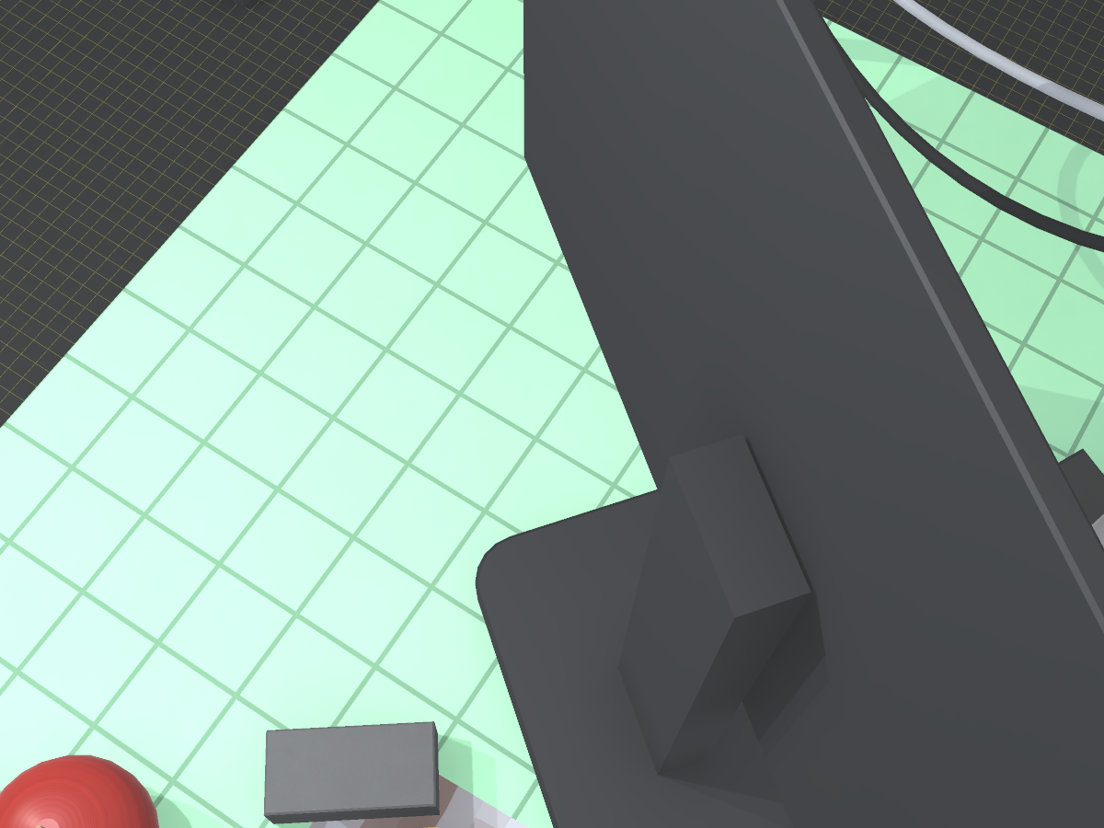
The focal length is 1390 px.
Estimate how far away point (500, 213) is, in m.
0.80
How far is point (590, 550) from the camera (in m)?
0.71
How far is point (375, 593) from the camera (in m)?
0.71
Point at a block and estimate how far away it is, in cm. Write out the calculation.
Location: (351, 773)
Edge pixels: (265, 777), (437, 768)
Size in the image = √((437 - 265)² + (777 - 768)²) = 172 px
Physical size ≈ 8.0 cm
Distance = focal length × physical size / size in the image = 1390 × 8.0 / 172 = 64.7 cm
